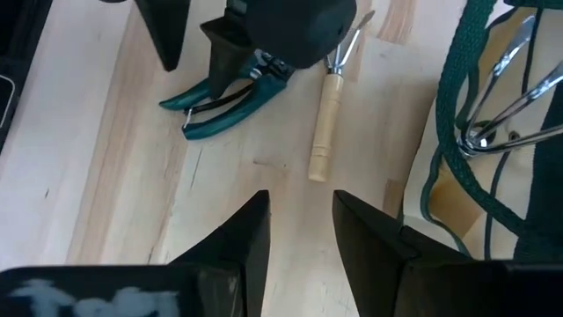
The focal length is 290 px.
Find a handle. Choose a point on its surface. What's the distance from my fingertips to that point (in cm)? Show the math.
Where the fingertips would meet: at (308, 205), depth: about 10.9 cm
Handle: at (332, 84), depth: about 25.3 cm
Ahead = object depth - fingertip depth = 25.3 - 10.9 = 14.4 cm
Right of the fingertips: about 3.6 cm
Down from the fingertips: about -8.3 cm
Distance = sqrt(ahead^2 + right^2 + down^2) = sqrt(14.4^2 + 3.6^2 + (-8.3)^2) = 17.0 cm
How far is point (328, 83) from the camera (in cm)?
25.4
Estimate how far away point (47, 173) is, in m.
0.229
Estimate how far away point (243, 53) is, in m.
0.178
